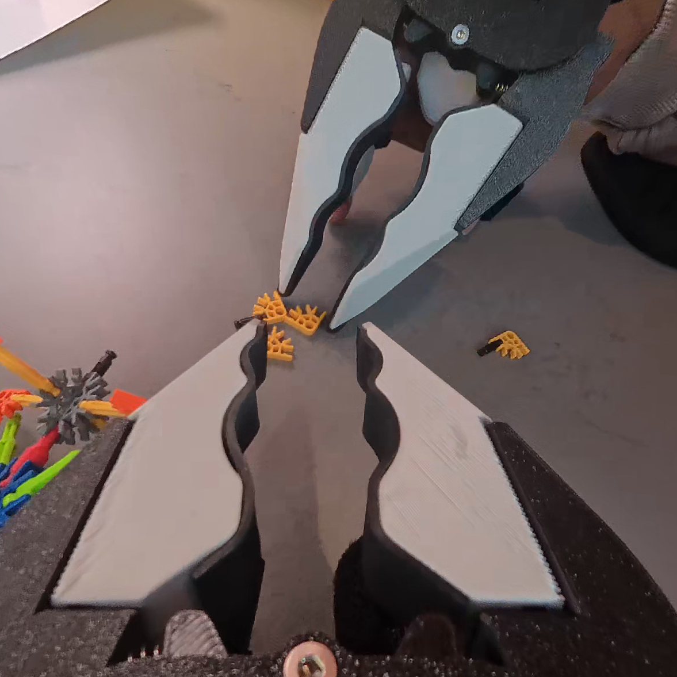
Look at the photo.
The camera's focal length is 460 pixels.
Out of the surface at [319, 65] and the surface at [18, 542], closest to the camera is the surface at [18, 542].
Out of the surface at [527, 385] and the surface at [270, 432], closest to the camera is the surface at [270, 432].
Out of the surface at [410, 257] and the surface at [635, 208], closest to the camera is the surface at [410, 257].
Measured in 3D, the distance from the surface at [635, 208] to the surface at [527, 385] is 15.7 cm.
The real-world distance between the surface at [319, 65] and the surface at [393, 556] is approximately 17.7 cm.
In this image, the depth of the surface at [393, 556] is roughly 6.8 cm.
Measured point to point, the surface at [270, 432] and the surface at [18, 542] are 11.5 cm apart.
